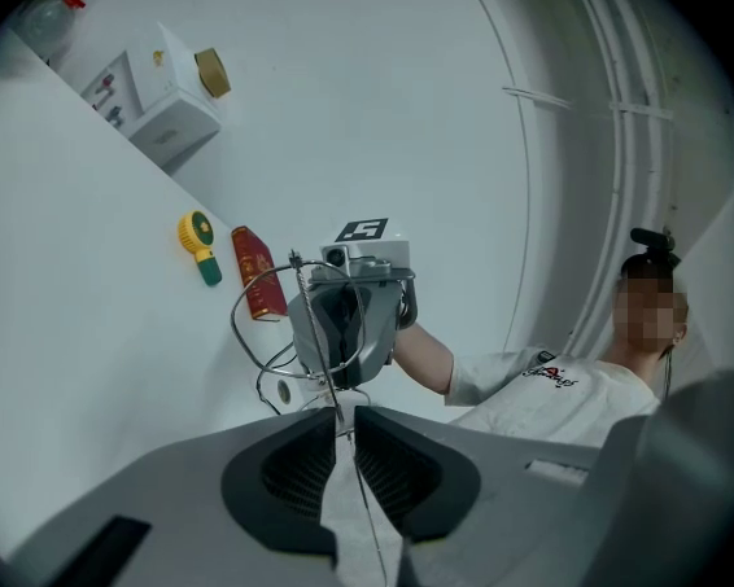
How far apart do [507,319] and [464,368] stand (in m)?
0.83

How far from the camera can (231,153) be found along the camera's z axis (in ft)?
1.70

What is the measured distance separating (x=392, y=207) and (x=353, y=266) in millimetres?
673

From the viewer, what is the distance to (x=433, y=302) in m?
0.90

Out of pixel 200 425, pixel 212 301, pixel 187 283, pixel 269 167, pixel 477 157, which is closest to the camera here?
pixel 200 425

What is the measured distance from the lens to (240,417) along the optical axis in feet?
0.83

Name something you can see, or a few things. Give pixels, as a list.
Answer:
- glasses (323, 362)

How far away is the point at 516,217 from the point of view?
37.14 inches

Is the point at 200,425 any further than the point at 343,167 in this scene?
No

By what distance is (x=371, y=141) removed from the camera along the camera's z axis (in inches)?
25.12

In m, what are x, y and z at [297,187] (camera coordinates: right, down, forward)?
(-0.245, -0.392, 0.648)

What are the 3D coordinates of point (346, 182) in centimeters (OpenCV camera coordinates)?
(-6.9, -42.0, 68.6)

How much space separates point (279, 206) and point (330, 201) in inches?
7.46

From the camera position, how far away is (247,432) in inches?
2.46

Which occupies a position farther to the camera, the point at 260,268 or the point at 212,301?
the point at 260,268

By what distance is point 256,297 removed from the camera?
0.46m

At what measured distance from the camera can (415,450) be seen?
2.35 inches

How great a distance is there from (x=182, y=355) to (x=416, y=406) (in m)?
0.98
